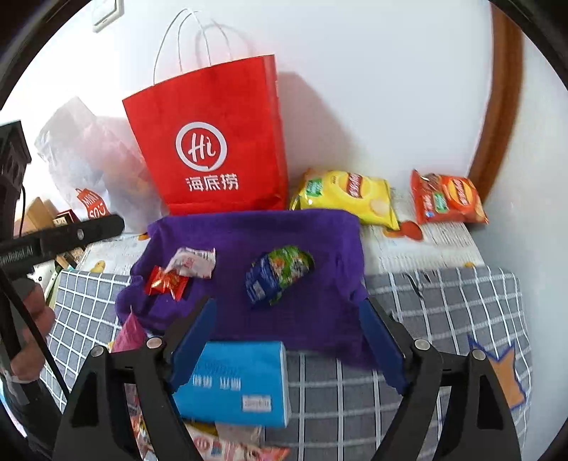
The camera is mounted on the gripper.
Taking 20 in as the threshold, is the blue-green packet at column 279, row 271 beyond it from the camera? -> No.
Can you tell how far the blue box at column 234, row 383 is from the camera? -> 6.5 in.
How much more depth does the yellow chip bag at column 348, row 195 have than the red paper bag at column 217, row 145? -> 3.3 in.
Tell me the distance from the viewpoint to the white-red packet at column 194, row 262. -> 11.9 in.
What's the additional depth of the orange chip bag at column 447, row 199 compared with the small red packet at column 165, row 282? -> 2.8 in.
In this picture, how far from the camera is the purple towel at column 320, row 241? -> 13.3 in.
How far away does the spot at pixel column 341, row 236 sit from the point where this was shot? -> 12.4 in.
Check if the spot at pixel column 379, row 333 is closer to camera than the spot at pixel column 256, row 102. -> Yes.
